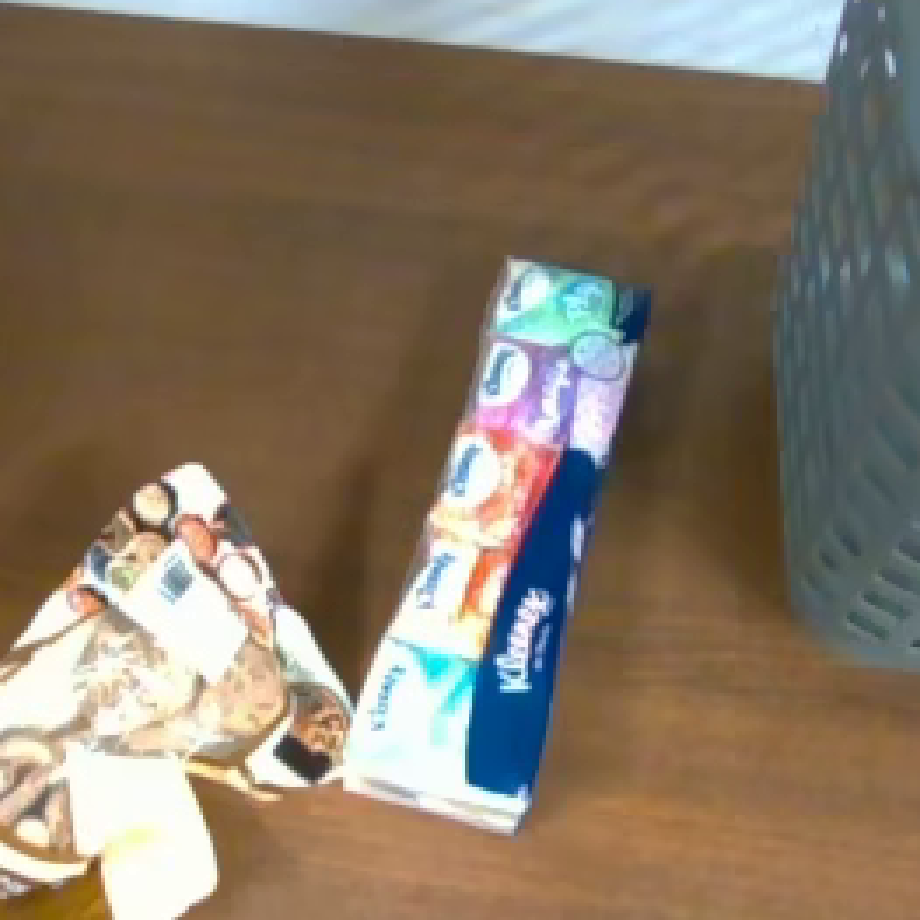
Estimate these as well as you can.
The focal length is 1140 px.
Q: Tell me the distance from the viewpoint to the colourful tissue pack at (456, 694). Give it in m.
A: Maybe 0.440 m.
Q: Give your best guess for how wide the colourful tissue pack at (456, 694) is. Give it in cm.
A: About 6.5 cm, judging by the image.
